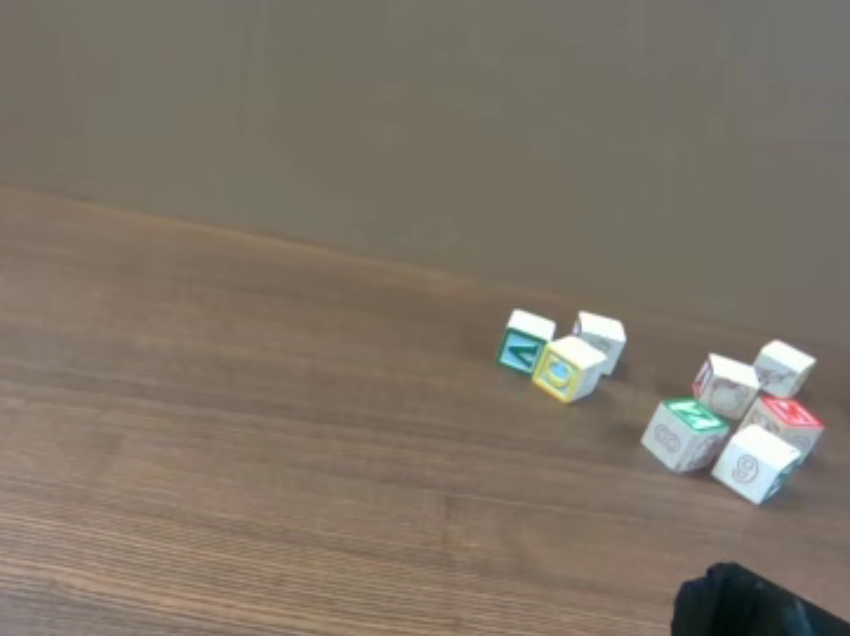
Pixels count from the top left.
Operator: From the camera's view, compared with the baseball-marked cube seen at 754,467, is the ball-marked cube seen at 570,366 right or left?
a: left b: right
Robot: a
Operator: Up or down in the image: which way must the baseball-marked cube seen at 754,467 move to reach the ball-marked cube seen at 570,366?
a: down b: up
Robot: b
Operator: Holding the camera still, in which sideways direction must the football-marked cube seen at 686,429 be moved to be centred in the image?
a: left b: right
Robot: a
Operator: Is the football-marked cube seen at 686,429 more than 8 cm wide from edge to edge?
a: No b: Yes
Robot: a
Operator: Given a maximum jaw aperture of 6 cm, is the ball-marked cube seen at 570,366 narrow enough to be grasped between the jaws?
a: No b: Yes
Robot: b
